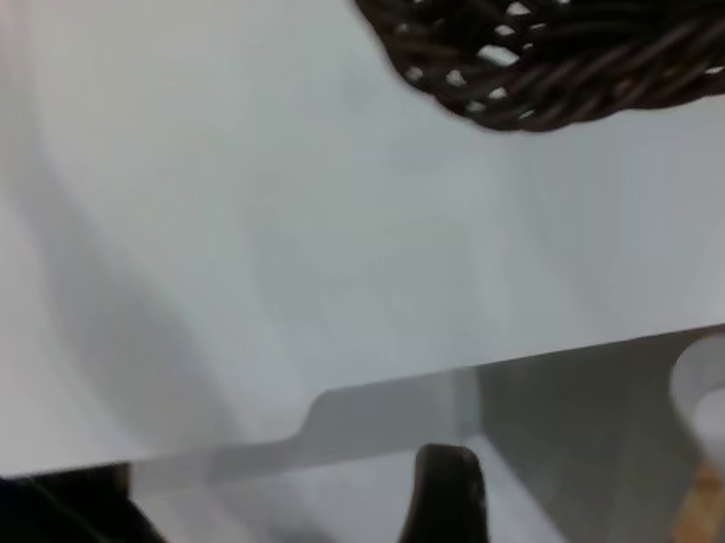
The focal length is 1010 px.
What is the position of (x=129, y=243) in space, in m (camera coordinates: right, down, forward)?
(-0.123, -0.015, 0.534)

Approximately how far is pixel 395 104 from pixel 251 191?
102 millimetres

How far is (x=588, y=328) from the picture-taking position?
1.284 feet

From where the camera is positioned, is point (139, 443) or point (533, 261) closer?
point (533, 261)

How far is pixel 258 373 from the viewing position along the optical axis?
1.780ft

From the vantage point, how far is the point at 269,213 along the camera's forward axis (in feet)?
1.491

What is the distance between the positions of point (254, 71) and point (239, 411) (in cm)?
23.8

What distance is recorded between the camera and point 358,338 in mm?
475

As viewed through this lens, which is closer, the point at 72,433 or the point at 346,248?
the point at 346,248

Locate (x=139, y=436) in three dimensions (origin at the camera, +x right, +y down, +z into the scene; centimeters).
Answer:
(-14.6, 10.8, 66.8)

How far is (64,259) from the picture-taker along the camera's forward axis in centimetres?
58.4

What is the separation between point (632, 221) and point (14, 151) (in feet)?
1.122

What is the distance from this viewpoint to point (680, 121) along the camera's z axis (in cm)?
31.7

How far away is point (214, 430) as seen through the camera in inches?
23.92

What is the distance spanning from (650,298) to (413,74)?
184 millimetres

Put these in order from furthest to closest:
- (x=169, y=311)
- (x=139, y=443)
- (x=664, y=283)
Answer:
(x=139, y=443)
(x=169, y=311)
(x=664, y=283)

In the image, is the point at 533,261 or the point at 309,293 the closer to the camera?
the point at 533,261

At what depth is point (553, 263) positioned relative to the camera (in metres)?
0.381

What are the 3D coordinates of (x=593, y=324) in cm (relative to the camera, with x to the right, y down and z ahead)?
(8.8, 2.0, 38.8)

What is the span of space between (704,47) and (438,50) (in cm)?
5.2

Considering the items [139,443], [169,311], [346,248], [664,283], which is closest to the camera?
[664,283]

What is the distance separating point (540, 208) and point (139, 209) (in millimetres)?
227

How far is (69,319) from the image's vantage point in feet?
2.049
